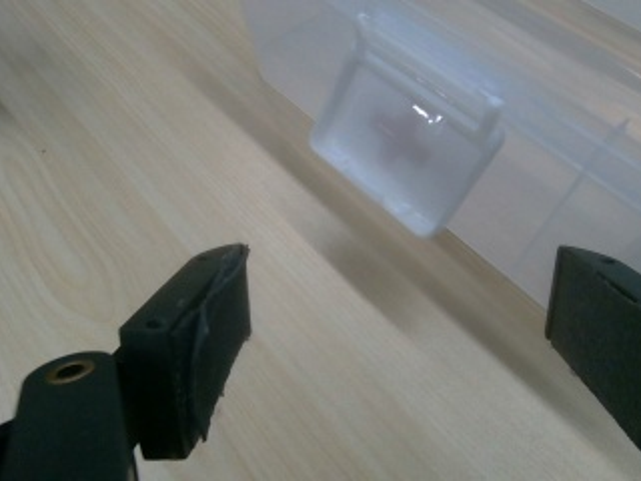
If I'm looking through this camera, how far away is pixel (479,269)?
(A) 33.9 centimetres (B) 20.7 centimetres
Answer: B
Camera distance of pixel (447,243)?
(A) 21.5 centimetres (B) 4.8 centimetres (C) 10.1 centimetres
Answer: A
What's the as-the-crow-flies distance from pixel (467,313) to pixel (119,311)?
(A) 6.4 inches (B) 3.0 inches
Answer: A
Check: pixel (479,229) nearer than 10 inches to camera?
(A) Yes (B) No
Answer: A
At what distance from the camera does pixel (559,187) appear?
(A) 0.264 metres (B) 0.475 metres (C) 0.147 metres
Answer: C
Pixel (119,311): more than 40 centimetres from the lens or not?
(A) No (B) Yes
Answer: A
